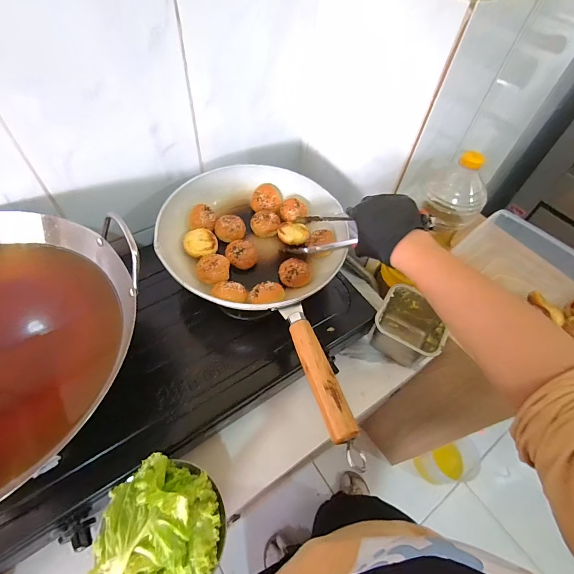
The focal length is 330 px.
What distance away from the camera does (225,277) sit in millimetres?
541

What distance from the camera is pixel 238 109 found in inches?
23.92

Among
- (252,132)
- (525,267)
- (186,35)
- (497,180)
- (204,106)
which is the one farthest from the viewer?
(497,180)

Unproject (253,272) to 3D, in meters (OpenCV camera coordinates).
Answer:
(-0.059, -0.025, 0.583)

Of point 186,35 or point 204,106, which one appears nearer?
point 186,35

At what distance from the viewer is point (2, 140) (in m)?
0.437

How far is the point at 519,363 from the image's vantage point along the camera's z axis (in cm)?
32.5

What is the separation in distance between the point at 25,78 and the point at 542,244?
0.995 meters

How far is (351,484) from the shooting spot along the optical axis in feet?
3.559

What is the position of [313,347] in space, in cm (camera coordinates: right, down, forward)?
(3.3, 7.5, 41.2)

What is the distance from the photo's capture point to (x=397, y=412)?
1047 millimetres

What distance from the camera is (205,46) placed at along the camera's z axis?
49.8 centimetres

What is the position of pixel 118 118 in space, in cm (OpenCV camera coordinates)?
(-25.5, -25.6, 50.6)

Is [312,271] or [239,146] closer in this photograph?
[312,271]

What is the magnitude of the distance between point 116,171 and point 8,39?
0.203 metres

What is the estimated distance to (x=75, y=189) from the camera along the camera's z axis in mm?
539

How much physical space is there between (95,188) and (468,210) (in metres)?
0.618

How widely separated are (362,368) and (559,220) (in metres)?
1.053

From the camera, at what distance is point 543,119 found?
1.129 metres

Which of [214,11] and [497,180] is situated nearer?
[214,11]

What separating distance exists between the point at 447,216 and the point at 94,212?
0.607 m

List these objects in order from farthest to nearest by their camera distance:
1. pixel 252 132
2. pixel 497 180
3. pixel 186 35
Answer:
pixel 497 180
pixel 252 132
pixel 186 35

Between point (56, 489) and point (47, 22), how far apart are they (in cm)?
57.2
